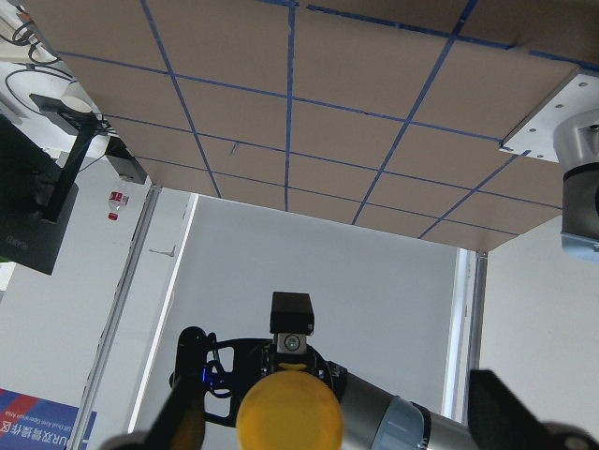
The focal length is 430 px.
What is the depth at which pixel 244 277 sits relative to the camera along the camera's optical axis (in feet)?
7.33

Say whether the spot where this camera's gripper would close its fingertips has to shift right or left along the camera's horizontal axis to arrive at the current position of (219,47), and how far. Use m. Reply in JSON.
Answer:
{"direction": "left", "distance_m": 0.159}

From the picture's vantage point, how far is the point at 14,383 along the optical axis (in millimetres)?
2085

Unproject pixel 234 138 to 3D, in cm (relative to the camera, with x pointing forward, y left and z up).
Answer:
(107.0, 17.5, 20.7)

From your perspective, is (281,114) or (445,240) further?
(445,240)

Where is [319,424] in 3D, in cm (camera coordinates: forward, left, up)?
(25.7, -0.9, -12.0)

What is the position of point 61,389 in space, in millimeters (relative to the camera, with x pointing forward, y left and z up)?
(2092, 1184, -812)

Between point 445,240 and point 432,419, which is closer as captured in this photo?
point 432,419

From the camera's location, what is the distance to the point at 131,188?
1.65 meters

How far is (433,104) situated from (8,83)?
42.47 inches

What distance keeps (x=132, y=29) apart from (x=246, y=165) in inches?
20.52

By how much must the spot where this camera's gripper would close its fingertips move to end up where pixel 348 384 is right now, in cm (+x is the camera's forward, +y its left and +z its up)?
(27.5, -3.3, -10.3)

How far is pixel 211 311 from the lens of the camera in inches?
86.24

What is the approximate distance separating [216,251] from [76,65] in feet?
4.80

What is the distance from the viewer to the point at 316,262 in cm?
225.7

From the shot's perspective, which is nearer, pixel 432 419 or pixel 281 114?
pixel 432 419

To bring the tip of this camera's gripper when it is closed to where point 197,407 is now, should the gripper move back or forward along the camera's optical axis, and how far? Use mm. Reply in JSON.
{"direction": "back", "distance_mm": 20}

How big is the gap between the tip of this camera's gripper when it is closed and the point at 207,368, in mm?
227

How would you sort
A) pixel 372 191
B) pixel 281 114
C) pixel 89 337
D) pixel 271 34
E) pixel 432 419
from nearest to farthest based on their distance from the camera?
pixel 432 419, pixel 271 34, pixel 281 114, pixel 372 191, pixel 89 337

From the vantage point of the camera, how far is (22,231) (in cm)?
115.8

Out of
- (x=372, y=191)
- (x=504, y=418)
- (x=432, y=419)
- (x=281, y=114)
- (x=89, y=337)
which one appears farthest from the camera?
(x=89, y=337)

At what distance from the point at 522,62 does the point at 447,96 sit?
136 millimetres

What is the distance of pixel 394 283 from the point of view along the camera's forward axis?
2.23 meters

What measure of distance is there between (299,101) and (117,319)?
35.82 inches

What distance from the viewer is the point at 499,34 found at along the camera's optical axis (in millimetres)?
608

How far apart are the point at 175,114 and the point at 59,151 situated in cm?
74.9

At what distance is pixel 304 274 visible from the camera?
2.24 metres
